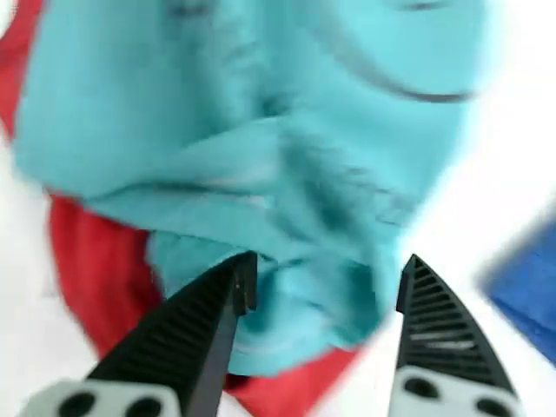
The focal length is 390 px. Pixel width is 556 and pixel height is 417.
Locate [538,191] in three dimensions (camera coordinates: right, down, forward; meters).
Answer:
(0.131, -0.008, 0.198)

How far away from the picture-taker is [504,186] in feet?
0.658

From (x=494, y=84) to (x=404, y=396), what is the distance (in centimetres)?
18.4

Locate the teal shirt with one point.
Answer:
(261,130)

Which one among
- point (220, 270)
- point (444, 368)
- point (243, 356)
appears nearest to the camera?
point (444, 368)

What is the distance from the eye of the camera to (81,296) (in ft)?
0.618

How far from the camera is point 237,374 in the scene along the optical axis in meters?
0.188

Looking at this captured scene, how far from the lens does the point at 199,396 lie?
82 millimetres

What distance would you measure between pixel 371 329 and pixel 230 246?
9.0 cm

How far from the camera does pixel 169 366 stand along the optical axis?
3.29 inches

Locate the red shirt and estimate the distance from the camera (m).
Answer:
(96,270), 0.179 m

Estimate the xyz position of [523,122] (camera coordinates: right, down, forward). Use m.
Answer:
(0.124, -0.043, 0.199)

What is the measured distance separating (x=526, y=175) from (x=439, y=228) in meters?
0.050

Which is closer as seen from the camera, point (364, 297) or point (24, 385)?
point (364, 297)

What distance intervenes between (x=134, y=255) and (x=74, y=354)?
117mm

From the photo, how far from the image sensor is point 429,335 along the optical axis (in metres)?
0.092

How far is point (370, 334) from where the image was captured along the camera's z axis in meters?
0.202

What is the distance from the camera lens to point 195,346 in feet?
0.295

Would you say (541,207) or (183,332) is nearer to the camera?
(183,332)
